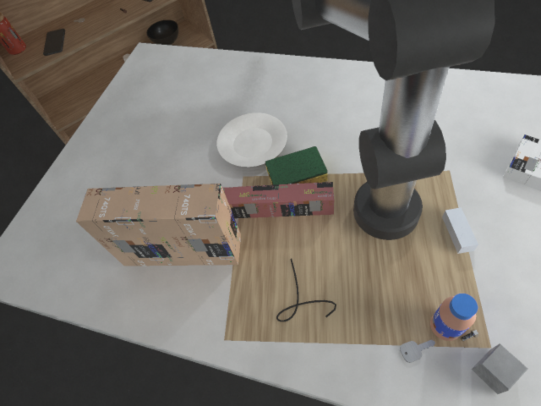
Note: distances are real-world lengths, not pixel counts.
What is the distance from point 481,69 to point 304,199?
1.720 metres

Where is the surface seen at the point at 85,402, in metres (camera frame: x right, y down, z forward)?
(-0.620, 0.668, 1.313)

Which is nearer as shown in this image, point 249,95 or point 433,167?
point 433,167

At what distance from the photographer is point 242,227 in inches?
27.41

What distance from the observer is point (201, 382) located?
130.1 cm

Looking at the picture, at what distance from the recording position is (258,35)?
7.518ft

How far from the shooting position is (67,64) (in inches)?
69.50

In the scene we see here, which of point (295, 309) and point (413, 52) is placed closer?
point (413, 52)

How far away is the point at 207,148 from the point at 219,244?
28.2 cm

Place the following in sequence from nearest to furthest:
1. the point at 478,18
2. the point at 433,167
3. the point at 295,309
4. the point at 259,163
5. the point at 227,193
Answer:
the point at 478,18
the point at 433,167
the point at 295,309
the point at 227,193
the point at 259,163

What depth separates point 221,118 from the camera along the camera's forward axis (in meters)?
0.849

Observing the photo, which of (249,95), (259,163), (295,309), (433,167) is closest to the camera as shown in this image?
(433,167)

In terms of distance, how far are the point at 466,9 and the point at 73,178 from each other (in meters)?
0.752

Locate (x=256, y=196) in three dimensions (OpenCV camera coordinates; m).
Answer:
(-0.024, -0.011, 0.668)

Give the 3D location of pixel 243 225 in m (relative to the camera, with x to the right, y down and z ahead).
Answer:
(-0.049, 0.040, 0.698)

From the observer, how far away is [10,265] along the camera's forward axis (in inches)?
28.11

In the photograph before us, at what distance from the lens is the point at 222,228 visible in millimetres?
560

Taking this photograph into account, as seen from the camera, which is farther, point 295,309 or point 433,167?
point 295,309

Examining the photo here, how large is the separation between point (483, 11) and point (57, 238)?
74.2cm

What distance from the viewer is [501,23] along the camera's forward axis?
6.828ft

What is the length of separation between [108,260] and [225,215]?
26.2cm

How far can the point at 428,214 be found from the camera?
664mm

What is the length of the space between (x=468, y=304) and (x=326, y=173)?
0.319 m
